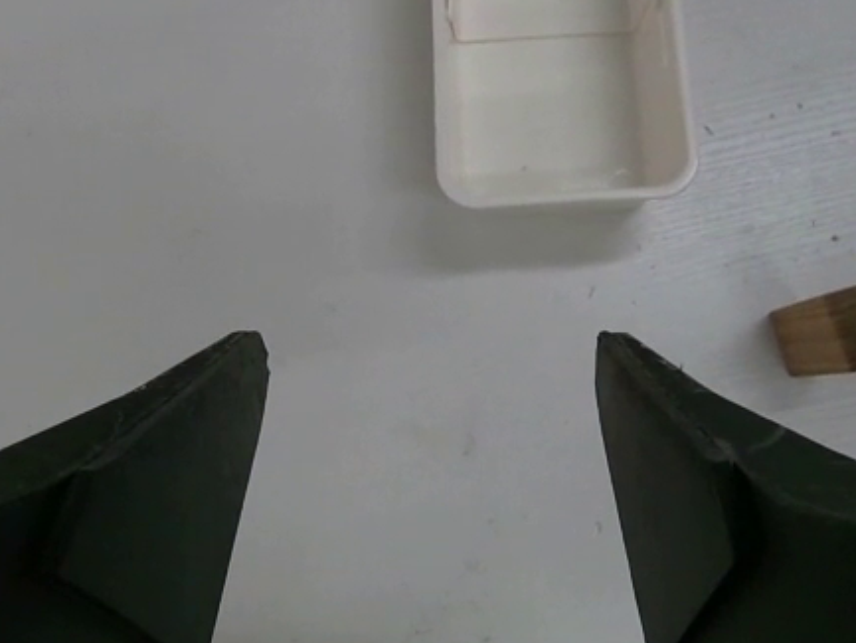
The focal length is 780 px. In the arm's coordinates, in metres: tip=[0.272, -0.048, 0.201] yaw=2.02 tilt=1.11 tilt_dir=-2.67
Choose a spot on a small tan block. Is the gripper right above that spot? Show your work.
Small tan block: at (829, 333)
Spot straight below the gripper: (469, 396)
Gap right in the image ~ 0.135 m
Gap up in the image ~ 0.018 m
Image right, in the arm's axes = (cos(yaw), sin(yaw)) = (cos(2.02), sin(2.02)) = (-0.434, 0.901)
Image up, in the arm's axes = (-sin(yaw), cos(yaw)) = (-0.901, -0.434)
Move = gap right * image right + gap up * image up = 0.135 * (-0.434, 0.901) + 0.018 * (-0.901, -0.434) = (-0.075, 0.114) m
Goal = tip + move = (0.272, -0.048) + (-0.075, 0.114) = (0.197, 0.066) m
Distance to move = sqrt((-0.075)**2 + 0.114**2) = 0.136 m
Lined up (within 0.02 m)? 0.136 >= 0.02, so no
